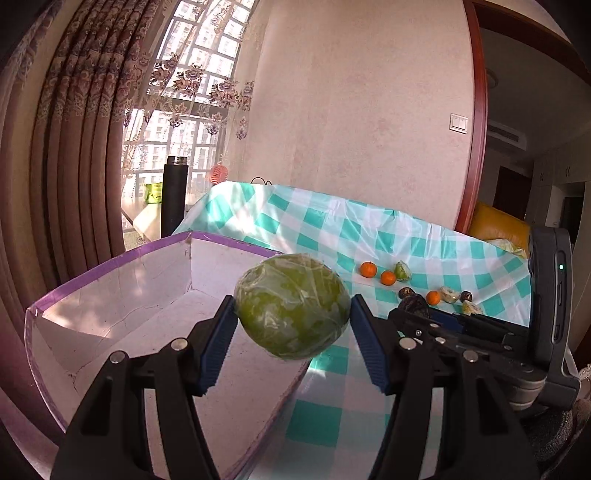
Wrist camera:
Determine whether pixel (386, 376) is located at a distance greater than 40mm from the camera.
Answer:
yes
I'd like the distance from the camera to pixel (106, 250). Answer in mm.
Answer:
606mm
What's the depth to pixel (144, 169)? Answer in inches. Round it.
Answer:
36in
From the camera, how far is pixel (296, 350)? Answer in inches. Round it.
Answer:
4in
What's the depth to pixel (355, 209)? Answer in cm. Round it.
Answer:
66cm
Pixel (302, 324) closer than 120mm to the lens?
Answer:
yes
